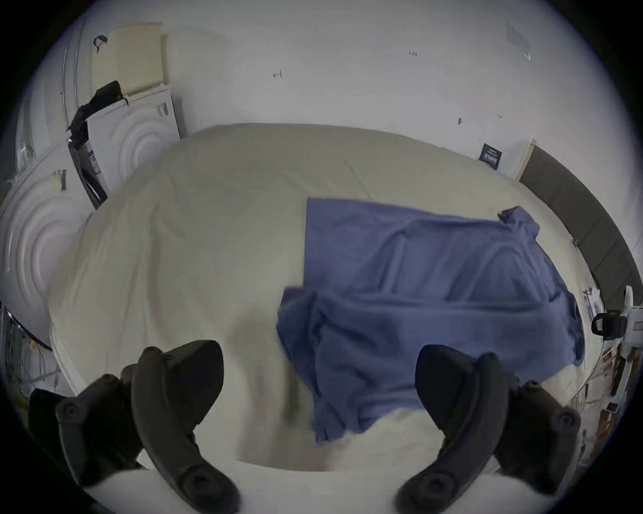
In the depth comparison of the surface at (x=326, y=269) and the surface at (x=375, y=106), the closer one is the surface at (x=326, y=269).
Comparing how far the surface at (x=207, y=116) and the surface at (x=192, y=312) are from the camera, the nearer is the surface at (x=192, y=312).
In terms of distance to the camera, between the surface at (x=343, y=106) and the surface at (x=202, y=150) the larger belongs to the surface at (x=343, y=106).
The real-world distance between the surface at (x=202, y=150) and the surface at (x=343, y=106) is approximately 67.8 cm.
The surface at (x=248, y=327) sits 17.4 cm from the camera.
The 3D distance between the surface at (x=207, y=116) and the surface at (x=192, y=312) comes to 117.8 cm.
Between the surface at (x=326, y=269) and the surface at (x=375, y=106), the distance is 94.1 cm.
